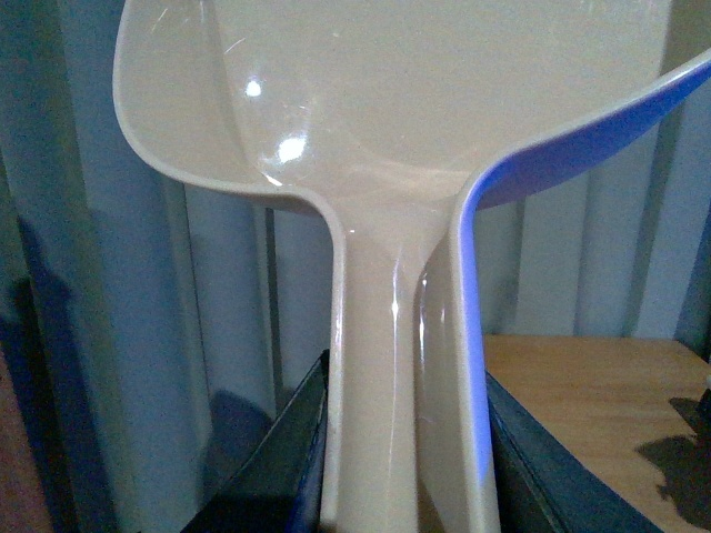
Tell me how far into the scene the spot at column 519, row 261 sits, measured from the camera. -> 68.5 cm.
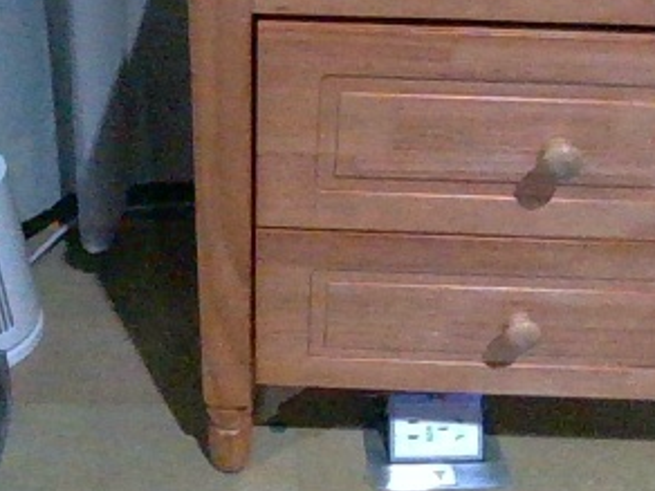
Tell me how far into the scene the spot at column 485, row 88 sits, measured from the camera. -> 53.8 cm.
